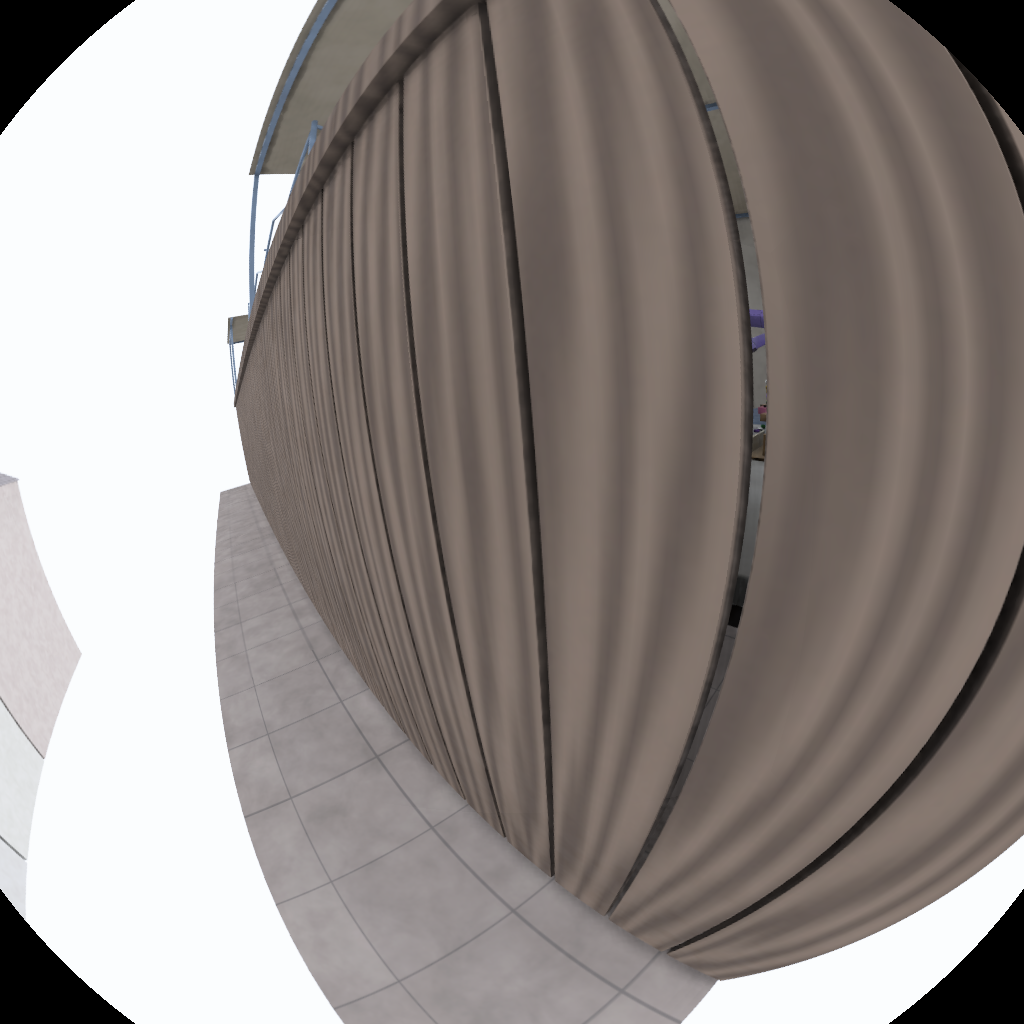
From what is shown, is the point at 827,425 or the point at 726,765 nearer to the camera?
the point at 827,425

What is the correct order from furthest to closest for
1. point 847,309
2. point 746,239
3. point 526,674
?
point 746,239
point 526,674
point 847,309

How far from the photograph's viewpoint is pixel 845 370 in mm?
105

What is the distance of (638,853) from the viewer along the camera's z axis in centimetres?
29.6

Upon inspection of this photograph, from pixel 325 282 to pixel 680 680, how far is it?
687 mm

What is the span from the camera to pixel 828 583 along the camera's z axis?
13.2 cm

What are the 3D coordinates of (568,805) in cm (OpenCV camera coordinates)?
(7.0, 36.2, 37.3)

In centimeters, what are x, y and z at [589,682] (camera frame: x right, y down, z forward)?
(6.2, 13.6, 28.0)

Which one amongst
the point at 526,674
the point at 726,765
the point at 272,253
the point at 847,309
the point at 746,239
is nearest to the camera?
the point at 847,309

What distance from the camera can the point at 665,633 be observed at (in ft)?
0.701

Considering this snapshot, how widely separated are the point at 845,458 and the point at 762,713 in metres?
0.150

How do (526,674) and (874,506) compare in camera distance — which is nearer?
(874,506)

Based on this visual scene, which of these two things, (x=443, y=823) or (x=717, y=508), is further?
(x=443, y=823)

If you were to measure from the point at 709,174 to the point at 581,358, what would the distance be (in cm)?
12.7

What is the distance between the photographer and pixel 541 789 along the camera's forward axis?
1.351 feet

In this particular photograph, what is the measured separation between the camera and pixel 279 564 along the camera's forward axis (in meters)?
2.287

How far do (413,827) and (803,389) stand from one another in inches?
42.36

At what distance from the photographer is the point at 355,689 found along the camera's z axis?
119.9 cm

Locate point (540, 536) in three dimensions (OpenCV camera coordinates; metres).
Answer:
(0.022, 0.019, 0.294)

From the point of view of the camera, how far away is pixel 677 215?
0.133 m

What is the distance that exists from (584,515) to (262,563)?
2.790 m

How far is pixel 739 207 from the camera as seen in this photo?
6.783ft

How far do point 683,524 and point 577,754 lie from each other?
0.272 meters
